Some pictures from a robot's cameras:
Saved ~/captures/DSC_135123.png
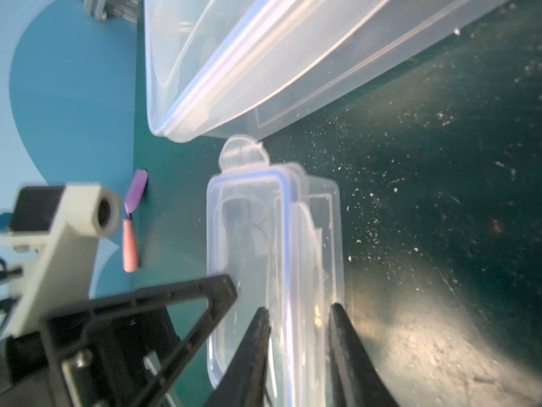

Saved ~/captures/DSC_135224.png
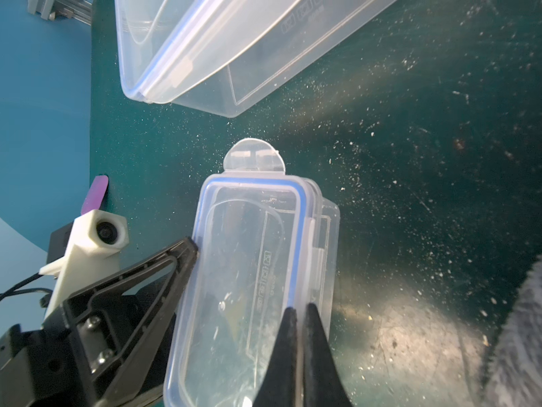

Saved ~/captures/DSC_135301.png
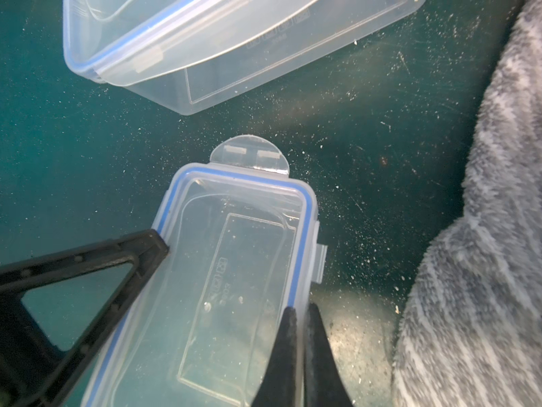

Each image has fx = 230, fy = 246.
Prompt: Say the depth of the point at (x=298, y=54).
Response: Around 180 mm.

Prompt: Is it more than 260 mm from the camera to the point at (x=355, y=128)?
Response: Nope

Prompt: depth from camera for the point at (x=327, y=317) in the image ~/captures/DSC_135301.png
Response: I'd estimate 157 mm.

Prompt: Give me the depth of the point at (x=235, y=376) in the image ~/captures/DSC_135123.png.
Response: The point at (x=235, y=376) in the image ~/captures/DSC_135123.png sits about 65 mm away.

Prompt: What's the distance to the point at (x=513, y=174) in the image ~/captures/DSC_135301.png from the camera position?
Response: 101 mm from the camera.

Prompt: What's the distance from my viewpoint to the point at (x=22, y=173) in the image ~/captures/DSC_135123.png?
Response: The camera is 509 mm from the point at (x=22, y=173) in the image ~/captures/DSC_135123.png.

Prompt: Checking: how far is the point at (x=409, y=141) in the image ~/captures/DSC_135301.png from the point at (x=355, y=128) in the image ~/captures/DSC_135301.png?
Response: Straight line: 37 mm.

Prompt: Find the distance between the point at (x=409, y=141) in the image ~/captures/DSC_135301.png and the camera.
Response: The camera is 142 mm from the point at (x=409, y=141) in the image ~/captures/DSC_135301.png.

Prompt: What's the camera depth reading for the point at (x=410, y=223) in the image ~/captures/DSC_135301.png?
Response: It's roughly 139 mm from the lens.

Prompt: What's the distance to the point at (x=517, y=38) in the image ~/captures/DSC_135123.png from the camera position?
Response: 82 mm.

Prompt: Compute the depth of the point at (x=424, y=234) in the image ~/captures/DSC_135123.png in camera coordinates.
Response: Roughly 111 mm.

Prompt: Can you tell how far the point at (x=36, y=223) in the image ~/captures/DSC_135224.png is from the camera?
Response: Roughly 509 mm.

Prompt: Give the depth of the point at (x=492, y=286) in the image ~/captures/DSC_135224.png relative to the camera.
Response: 100 mm or so.

